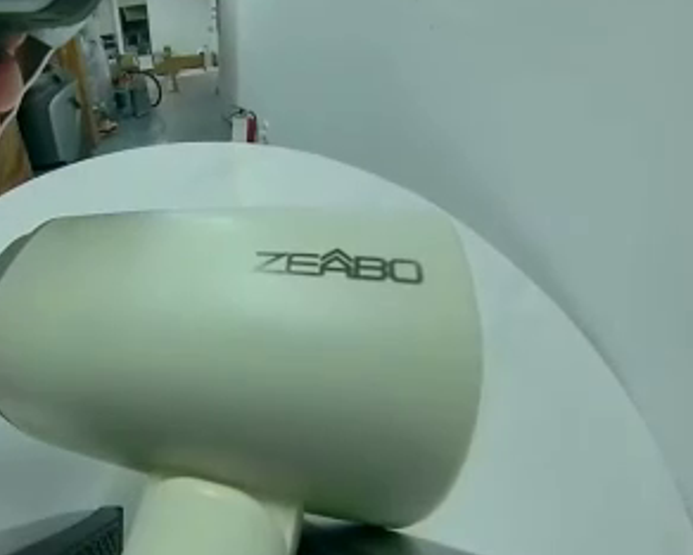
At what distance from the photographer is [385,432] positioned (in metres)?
0.070

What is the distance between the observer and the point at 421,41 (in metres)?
0.471

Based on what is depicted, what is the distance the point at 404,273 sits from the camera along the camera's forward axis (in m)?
0.078

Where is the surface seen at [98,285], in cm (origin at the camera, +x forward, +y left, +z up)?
(7.0, 5.7, 0.0)

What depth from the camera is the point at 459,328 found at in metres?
0.074

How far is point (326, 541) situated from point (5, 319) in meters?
0.103

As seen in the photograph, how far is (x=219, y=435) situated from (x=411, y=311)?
4.7 cm

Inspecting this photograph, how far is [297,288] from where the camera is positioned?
0.242ft

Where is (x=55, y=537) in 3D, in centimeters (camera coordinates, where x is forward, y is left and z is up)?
(5.2, 6.5, -6.3)

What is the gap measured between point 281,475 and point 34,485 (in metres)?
0.154

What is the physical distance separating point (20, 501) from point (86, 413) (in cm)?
12.5

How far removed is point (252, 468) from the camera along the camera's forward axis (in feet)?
0.230

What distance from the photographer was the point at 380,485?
0.072m

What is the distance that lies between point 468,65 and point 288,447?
44.9cm

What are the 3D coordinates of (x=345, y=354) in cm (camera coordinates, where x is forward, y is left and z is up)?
(7.0, 0.0, -1.5)

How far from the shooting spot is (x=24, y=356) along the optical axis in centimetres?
6.3

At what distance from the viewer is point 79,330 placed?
0.218 feet

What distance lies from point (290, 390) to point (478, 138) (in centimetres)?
40.5
